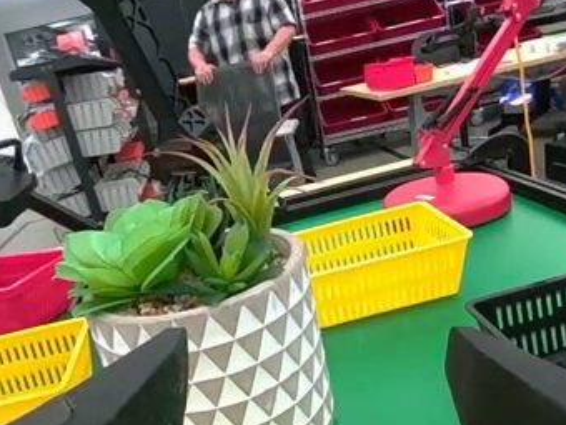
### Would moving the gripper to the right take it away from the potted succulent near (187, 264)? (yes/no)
Yes.

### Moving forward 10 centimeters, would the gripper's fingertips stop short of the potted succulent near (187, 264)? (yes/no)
Yes.

